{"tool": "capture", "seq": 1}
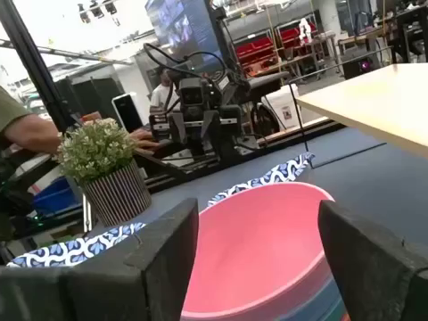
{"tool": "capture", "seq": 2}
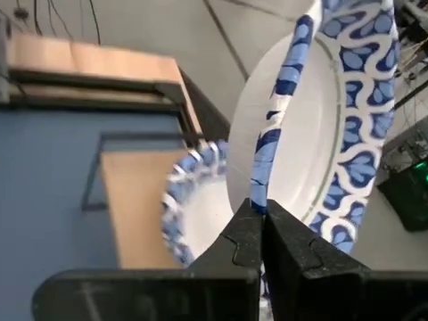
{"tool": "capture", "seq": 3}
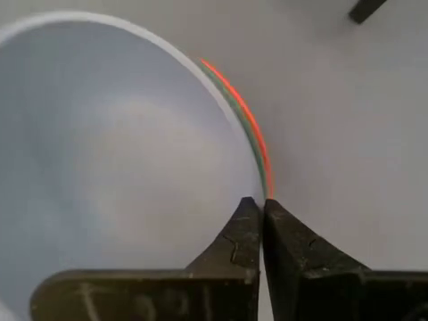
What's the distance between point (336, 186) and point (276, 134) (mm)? 59 mm.
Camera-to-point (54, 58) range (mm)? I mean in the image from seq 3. 126 mm.
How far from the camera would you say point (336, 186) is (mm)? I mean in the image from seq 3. 209 mm.
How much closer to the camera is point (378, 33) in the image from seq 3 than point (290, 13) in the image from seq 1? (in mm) 3227 mm.
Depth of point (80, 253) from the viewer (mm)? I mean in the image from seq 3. 155 mm.
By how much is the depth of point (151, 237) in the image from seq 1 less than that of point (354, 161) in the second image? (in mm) 120 mm.
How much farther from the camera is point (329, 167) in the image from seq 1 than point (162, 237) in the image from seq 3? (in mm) 424 mm.
